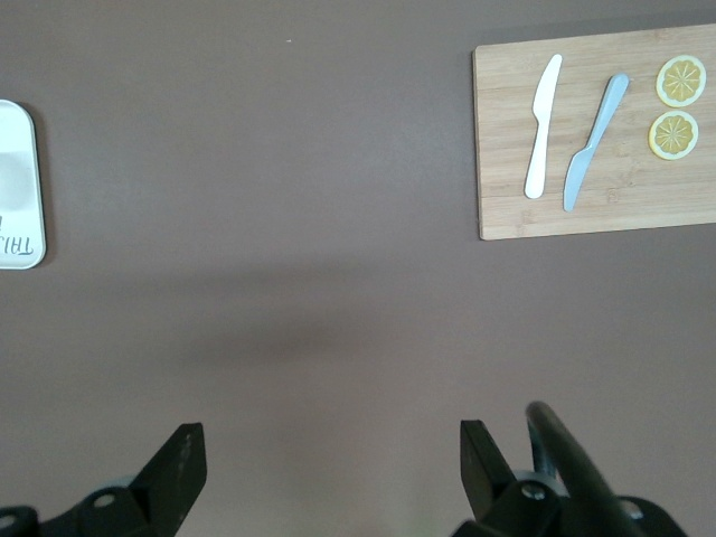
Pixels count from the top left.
- Along the viewing direction, how far away is the surface at (309, 110)?
A) 0.27 m
B) 0.55 m
- B
- Estimate depth: the surface at (180, 178).
A) 0.57 m
B) 1.36 m
C) 0.88 m
D) 2.11 m
- A
- Let me know the depth of the surface at (408, 238).
A) 0.37 m
B) 0.23 m
C) 0.15 m
D) 0.57 m
- D
